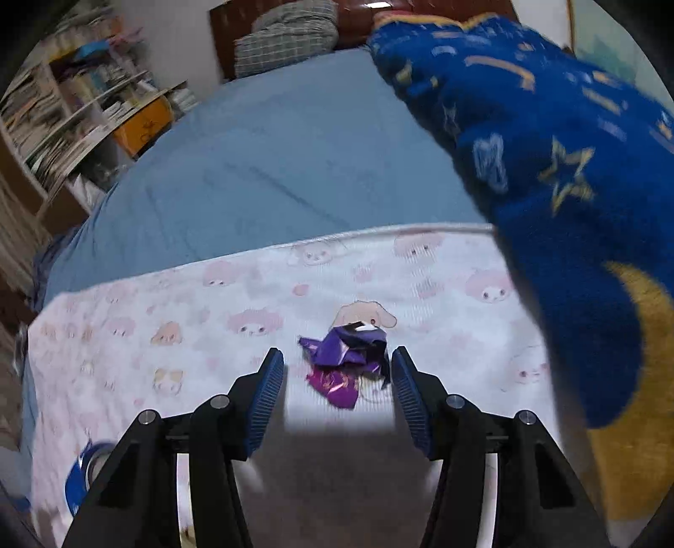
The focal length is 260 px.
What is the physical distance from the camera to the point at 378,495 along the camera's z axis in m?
0.081

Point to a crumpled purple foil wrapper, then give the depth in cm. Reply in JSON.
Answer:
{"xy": [343, 362], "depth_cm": 11.0}

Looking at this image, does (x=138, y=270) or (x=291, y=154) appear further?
(x=291, y=154)

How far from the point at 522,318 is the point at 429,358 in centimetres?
5.4

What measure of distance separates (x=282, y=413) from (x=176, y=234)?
20.3 cm

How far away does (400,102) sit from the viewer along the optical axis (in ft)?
0.990

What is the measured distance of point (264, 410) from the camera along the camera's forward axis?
8.5 centimetres

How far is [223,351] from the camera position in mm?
133

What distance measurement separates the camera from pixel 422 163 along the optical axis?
0.201 m

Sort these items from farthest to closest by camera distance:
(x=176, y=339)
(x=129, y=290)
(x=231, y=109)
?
(x=231, y=109) → (x=129, y=290) → (x=176, y=339)

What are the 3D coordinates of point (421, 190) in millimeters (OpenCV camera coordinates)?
(64, -74, 179)

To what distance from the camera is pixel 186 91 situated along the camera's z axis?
1.096 metres

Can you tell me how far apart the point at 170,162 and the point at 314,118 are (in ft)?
0.937

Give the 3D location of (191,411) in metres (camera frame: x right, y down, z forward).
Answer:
(-0.081, 0.068, 0.116)

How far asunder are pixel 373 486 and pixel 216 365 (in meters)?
0.102

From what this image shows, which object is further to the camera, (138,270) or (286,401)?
(138,270)

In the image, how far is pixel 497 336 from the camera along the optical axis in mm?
105

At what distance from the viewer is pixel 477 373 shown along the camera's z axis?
0.100m
